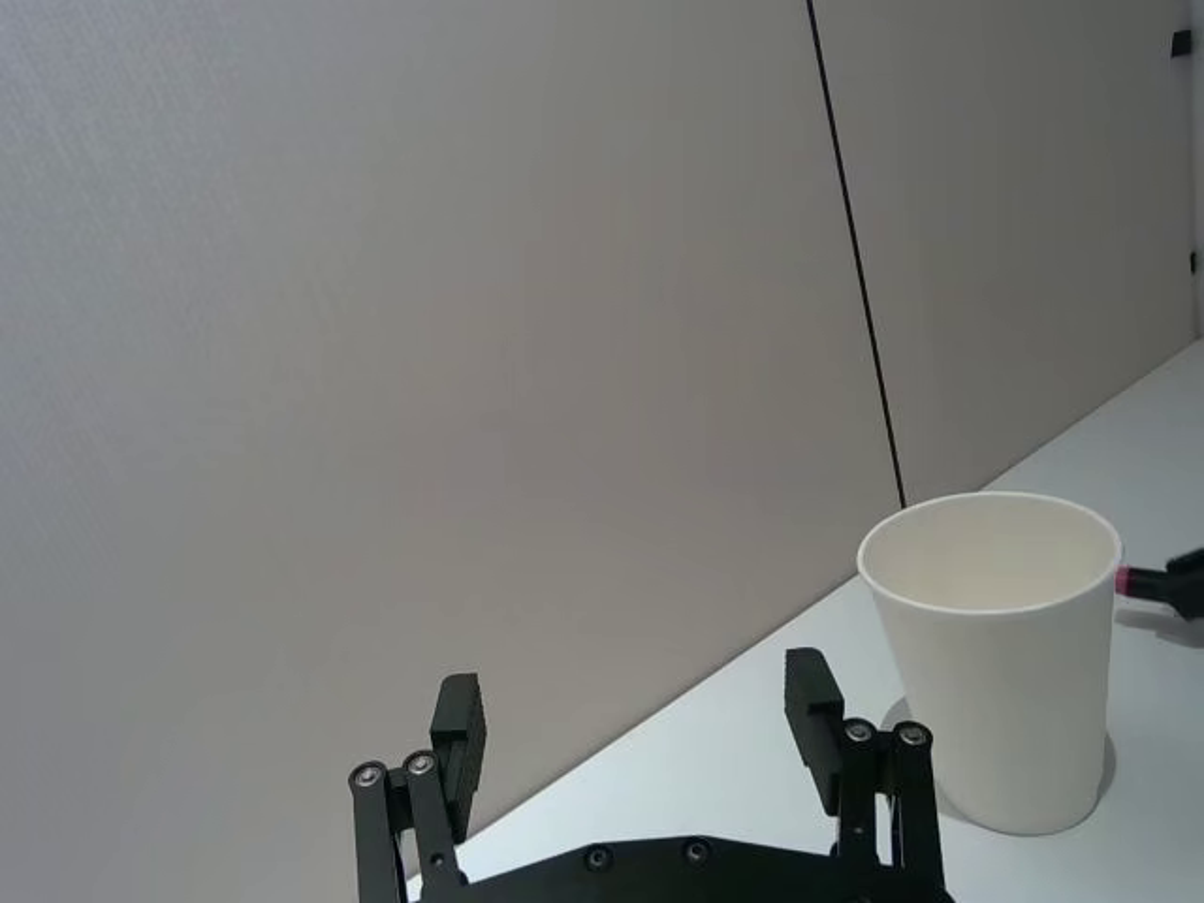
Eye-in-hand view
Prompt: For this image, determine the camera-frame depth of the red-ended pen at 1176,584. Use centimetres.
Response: Approximately 34.1 centimetres

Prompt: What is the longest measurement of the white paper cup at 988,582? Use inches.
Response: Approximately 5.1 inches

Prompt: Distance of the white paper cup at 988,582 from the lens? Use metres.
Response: Approximately 0.312 metres

